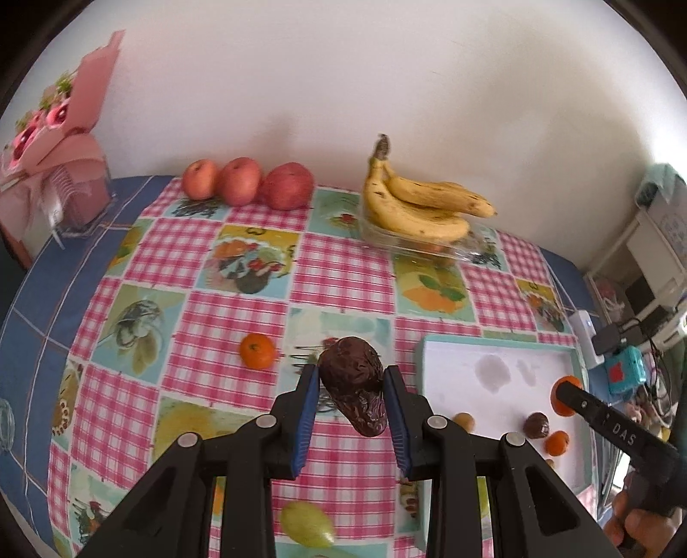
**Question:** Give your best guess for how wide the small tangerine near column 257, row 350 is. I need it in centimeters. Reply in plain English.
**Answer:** The physical width of the small tangerine near column 257, row 350 comes out to 3.9 centimeters.

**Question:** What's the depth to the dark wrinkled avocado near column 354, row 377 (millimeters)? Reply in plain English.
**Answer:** The camera sees the dark wrinkled avocado near column 354, row 377 at a depth of 118 millimeters.

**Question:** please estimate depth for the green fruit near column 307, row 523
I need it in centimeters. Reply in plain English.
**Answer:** The range from the camera to the green fruit near column 307, row 523 is 15.3 centimeters.

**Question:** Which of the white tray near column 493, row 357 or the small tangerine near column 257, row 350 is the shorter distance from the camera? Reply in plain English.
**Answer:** The nearer to the camera, of the white tray near column 493, row 357 and the small tangerine near column 257, row 350, is the small tangerine.

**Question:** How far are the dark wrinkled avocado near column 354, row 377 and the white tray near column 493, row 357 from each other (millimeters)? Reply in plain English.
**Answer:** From the dark wrinkled avocado near column 354, row 377 to the white tray near column 493, row 357 it is 267 millimeters.

